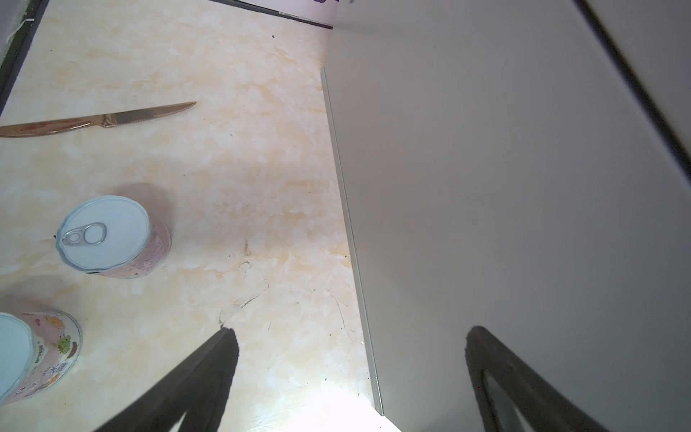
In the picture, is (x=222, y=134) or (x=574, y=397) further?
(x=222, y=134)

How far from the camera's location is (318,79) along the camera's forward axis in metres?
0.479

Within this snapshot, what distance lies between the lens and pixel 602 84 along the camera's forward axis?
97 mm

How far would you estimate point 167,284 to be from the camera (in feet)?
0.962

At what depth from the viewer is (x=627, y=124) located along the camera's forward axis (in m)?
0.092

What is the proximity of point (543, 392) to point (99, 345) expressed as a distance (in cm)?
38.4

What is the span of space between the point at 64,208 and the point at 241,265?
21.1 cm

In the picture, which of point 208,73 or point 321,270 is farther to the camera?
point 208,73

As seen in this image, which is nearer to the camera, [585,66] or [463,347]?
[585,66]

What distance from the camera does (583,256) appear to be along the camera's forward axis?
0.361 ft

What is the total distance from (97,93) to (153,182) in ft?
0.504

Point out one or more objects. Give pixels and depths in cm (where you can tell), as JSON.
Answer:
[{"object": "cropped can", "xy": [33, 355]}, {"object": "pink can", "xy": [112, 239], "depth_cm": 24.3}]

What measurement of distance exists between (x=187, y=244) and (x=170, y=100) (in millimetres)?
217

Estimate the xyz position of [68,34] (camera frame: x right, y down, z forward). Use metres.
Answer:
(-0.419, -0.238, 0.359)

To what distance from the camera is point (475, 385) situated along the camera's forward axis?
90 millimetres

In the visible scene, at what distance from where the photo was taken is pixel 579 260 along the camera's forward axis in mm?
112

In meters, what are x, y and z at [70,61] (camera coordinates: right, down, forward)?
(-0.401, -0.193, 0.346)

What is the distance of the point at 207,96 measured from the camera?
0.394 metres
